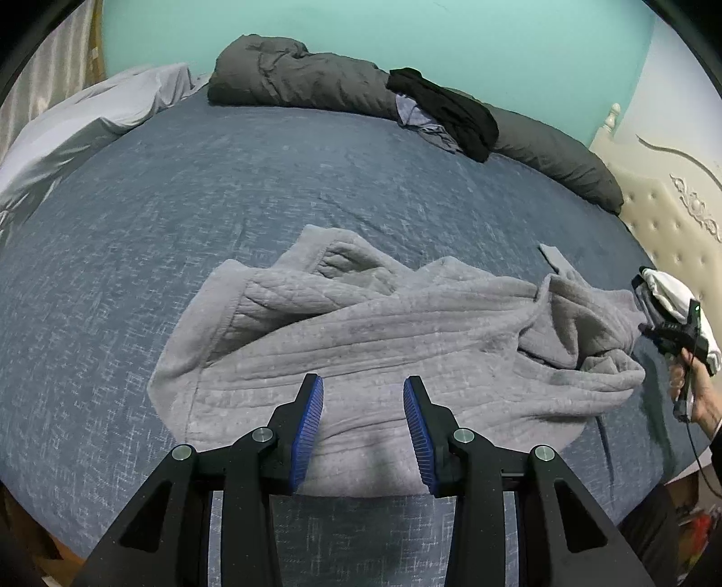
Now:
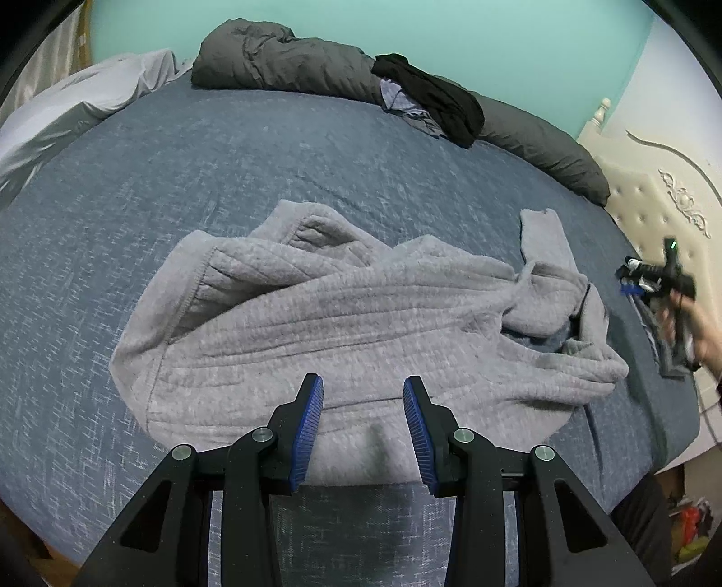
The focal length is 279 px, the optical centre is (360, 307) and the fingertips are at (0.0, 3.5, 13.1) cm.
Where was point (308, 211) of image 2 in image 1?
[334, 237]
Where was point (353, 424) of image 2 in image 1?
[379, 441]
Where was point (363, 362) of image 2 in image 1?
[389, 384]
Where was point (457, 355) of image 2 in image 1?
[476, 375]
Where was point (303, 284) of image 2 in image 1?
[334, 313]
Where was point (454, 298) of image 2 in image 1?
[474, 320]
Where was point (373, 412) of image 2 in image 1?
[398, 430]
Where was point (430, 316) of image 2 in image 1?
[451, 339]
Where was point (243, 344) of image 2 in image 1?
[277, 368]
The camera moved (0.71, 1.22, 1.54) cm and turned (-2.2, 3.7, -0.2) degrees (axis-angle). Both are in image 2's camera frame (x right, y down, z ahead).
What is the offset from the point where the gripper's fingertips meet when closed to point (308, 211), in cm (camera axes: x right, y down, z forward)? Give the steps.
Match in image 1: (334, 237)
Lens distortion: too large to triangulate
Estimated depth ≈ 26.6 cm
Right of the camera ≈ -5.3 cm
Down from the camera ≈ -9.7 cm
Offset = (right, down, depth) − fingertips = (-5.3, -9.7, 26.6) − (0.0, 3.5, 13.1) = (-5.3, -13.2, 13.5) cm
Would the fingertips close on that exact spot? no
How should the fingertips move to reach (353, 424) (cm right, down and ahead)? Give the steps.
Match in image 1: (379, 441)
Lens distortion: small
Without the rotation = (379, 441) rotated by (2.2, -3.7, 0.2) degrees = (360, 428)
Disparity in x = 360 − 353 = 7 px, too small to triangulate
Estimated depth ≈ 17.7 cm
Right of the camera ≈ -0.5 cm
Down from the camera ≈ 7.9 cm
Offset = (right, down, depth) − fingertips = (-0.5, 7.9, 17.7) − (0.0, 3.5, 13.1) = (-0.5, 4.4, 4.6) cm
Would the fingertips close on that exact spot? no
